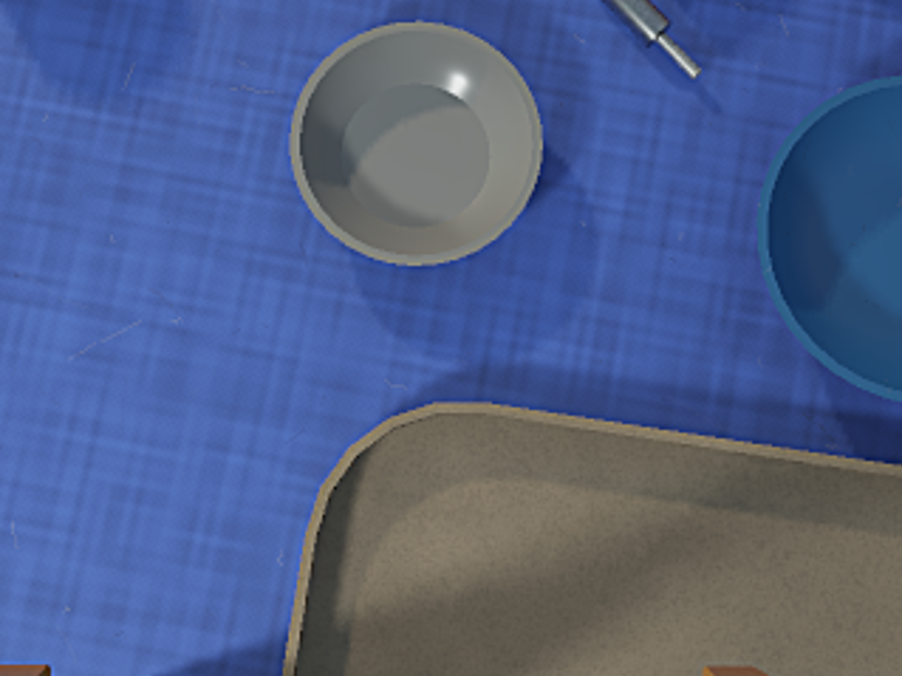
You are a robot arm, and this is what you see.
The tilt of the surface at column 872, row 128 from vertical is 46 deg.
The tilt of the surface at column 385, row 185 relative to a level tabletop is 0 deg.
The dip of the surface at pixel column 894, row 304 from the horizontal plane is 0 deg.
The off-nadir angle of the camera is 9 deg.
